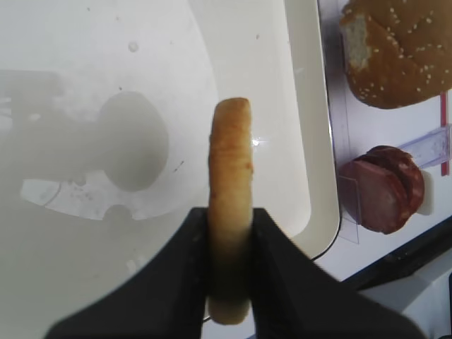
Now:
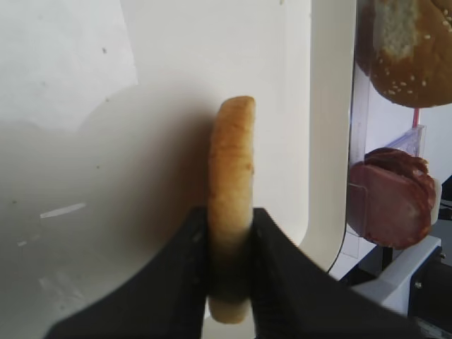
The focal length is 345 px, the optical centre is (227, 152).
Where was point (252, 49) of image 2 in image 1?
[234, 74]
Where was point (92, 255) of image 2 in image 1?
[120, 218]
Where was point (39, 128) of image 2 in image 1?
[83, 138]
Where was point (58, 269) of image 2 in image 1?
[98, 225]
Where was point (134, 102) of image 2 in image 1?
[142, 119]
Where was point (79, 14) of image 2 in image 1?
[103, 70]
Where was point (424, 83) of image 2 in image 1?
[382, 88]
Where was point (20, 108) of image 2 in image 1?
[72, 127]
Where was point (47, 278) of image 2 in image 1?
[92, 230]
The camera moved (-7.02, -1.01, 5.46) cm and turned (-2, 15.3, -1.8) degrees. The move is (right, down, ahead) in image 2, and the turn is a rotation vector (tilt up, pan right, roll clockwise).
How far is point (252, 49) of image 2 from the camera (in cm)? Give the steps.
In image 1: (234, 74)
Lens distortion: small
Corrected for the turn = (234, 74) rotated by (2, -15.3, 1.8) degrees = (143, 57)
Disparity in x = 143 - 252 = -109 px
Pixels from centre = 143 - 227 = -84 px
Depth = (focal length × move right - pixels from centre × move ahead) / disparity = (345 × (-7.02) - (-84) × 5.46) / (-109) = (-2421.9 - (-458.64)) / (-109) = -1963.26 / (-109) = 18.0 cm
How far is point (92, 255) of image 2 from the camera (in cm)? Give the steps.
In image 1: (120, 218)
Lens distortion: small
Corrected for the turn = (120, 218) rotated by (2, -15.3, 1.8) degrees = (6, 208)
Disparity in x = 6 - 92 = -86 px
Pixels from centre = 6 - 227 = -221 px
Depth = (focal length × move right - pixels from centre × move ahead) / disparity = (345 × (-7.02) - (-221) × 5.46) / (-86) = (-2421.9 - (-1206.66)) / (-86) = -1215.24 / (-86) = 14.1 cm
